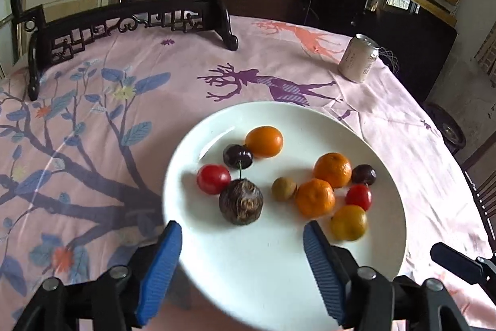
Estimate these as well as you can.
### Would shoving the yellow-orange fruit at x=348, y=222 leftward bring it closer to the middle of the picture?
yes

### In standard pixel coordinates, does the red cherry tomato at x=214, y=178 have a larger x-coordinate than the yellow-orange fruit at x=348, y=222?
no

